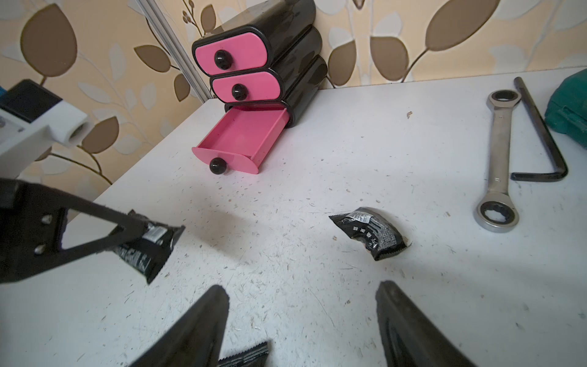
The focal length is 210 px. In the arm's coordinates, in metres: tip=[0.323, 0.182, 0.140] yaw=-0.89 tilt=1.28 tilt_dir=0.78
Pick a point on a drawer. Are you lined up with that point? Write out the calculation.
Drawer: at (263, 84)
Spot straight below the gripper: (345, 351)
Offset right in the picture ≈ -0.080 m
Offset up in the picture ≈ 0.363 m
Picture right, in the arm's axes = (cos(yaw), sin(yaw)) = (cos(-0.89), sin(-0.89)) = (0.629, -0.777)
Picture up, in the arm's axes = (-sin(yaw), cos(yaw)) = (0.777, 0.629)
Move = offset right * picture right + offset up * picture up = -0.080 * (0.629, -0.777) + 0.363 * (0.777, 0.629) = (0.232, 0.290) m
Target = tip + move = (0.323, 0.182) + (0.232, 0.290) = (0.555, 0.472) m
Length of the move = sqrt(0.232^2 + 0.290^2) = 0.371 m
Lined up (within 0.02 m)? 0.371 >= 0.02, so no
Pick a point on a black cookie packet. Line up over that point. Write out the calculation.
Black cookie packet: at (365, 227)
Spot straight below the gripper: (345, 351)
Offset right in the picture ≈ 0.042 m
Offset up in the picture ≈ 0.096 m
Picture right, in the arm's axes = (cos(yaw), sin(yaw)) = (cos(-0.89), sin(-0.89)) = (0.629, -0.777)
Picture up, in the arm's axes = (-sin(yaw), cos(yaw)) = (0.777, 0.629)
Move = offset right * picture right + offset up * picture up = 0.042 * (0.629, -0.777) + 0.096 * (0.777, 0.629) = (0.101, 0.028) m
Target = tip + move = (0.323, 0.182) + (0.101, 0.028) = (0.424, 0.210) m
Length of the move = sqrt(0.101^2 + 0.028^2) = 0.105 m
Lined up already (within 0.02 m)? 0.105 >= 0.02, so no
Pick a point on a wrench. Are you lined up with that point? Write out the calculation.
Wrench: at (502, 101)
Spot straight below the gripper: (345, 351)
Offset right in the picture ≈ 0.279 m
Offset up in the picture ≈ 0.268 m
Picture right, in the arm's axes = (cos(yaw), sin(yaw)) = (cos(-0.89), sin(-0.89)) = (0.629, -0.777)
Picture up, in the arm's axes = (-sin(yaw), cos(yaw)) = (0.777, 0.629)
Move = offset right * picture right + offset up * picture up = 0.279 * (0.629, -0.777) + 0.268 * (0.777, 0.629) = (0.384, -0.048) m
Target = tip + move = (0.323, 0.182) + (0.384, -0.048) = (0.707, 0.134) m
Length of the move = sqrt(0.384^2 + (-0.048)^2) = 0.387 m
Lined up (within 0.02 m)? 0.387 >= 0.02, so no
